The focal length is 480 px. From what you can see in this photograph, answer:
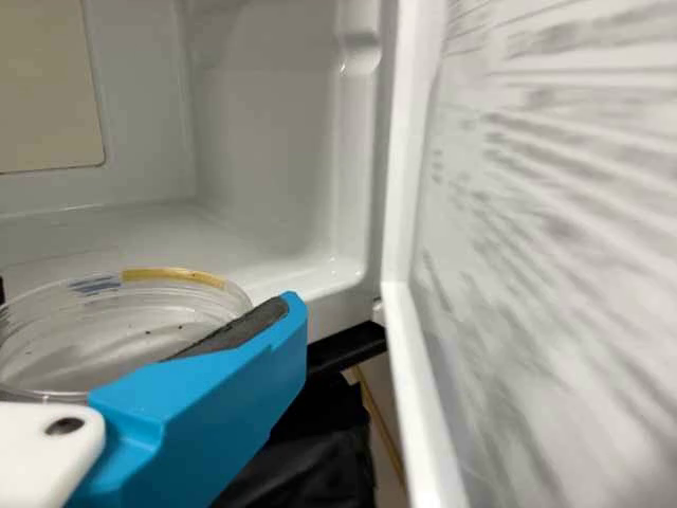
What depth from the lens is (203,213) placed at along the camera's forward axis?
0.442 meters

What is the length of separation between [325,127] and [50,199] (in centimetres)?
27.5

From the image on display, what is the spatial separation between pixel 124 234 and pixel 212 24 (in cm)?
18.3

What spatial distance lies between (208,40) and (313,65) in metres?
0.128

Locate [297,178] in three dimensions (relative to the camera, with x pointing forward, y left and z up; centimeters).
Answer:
(35.0, 3.0, 5.5)

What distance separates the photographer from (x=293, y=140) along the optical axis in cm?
34.5

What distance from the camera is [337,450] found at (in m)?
0.272

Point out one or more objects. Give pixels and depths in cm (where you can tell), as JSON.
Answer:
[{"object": "incubator", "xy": [263, 137], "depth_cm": 36.8}, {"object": "petri dish", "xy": [96, 345]}, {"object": "chamber floor", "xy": [227, 249], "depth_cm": 37.0}, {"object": "swung-back door", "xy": [529, 265]}, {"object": "yellow strip", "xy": [175, 275]}]

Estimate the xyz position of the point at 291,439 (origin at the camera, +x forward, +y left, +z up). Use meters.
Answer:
(0.275, 0.027, -0.107)

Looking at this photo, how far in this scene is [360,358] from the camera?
31.0 cm

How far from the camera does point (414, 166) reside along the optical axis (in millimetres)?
259

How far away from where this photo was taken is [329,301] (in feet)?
1.001

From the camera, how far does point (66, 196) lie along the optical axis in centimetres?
43.5

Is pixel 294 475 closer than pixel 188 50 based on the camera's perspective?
Yes

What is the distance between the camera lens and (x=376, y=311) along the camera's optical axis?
324 mm

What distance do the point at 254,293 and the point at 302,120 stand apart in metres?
0.127

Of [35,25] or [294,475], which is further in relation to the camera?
[35,25]
